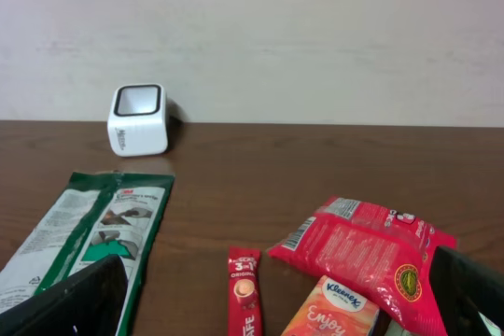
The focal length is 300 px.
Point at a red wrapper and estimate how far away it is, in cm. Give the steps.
Pixel: (244, 315)
Opposite edges: (229, 291), (258, 291)
Size in the image = 258 − 229 = 29 px
Physical size ≈ 2.6 cm
Distance from the camera = focal length × physical size ÷ size in the image = 300 × 2.6 ÷ 29 = 26.9 cm
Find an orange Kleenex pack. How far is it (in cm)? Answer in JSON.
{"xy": [337, 313], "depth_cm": 23.1}
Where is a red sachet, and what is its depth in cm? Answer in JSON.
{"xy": [364, 244], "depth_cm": 27.5}
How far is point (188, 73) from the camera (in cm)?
56.4
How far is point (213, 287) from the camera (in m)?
0.28
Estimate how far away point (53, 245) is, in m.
0.31
